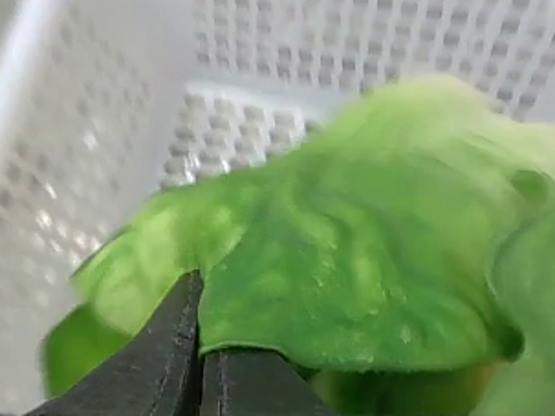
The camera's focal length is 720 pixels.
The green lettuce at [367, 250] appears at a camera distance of 13 centimeters.
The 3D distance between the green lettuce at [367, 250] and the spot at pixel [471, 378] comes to 3 centimeters.
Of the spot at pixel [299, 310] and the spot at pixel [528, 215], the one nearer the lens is the spot at pixel [299, 310].
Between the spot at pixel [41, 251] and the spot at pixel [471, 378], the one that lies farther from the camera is the spot at pixel [41, 251].
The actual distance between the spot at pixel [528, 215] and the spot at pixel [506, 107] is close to 20 centimeters.
